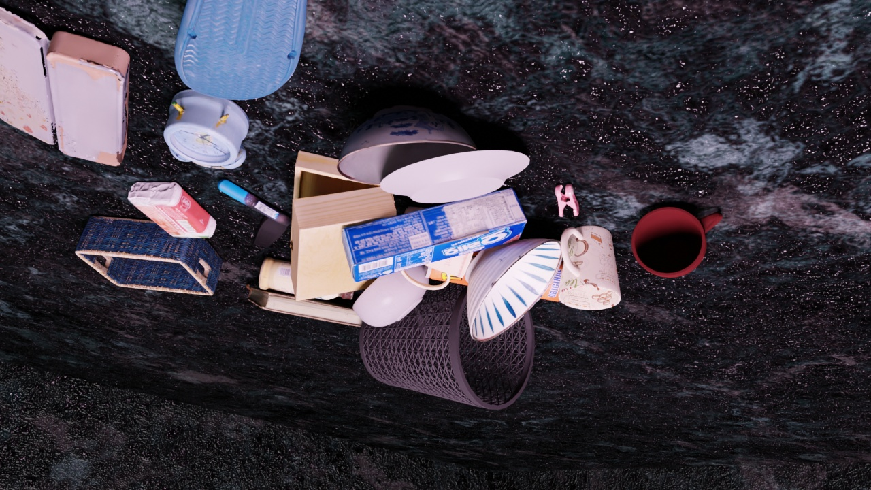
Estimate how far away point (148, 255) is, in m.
1.02
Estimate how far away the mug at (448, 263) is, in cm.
86.3
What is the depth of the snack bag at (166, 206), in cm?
93.3
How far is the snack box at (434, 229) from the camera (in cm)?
78.3
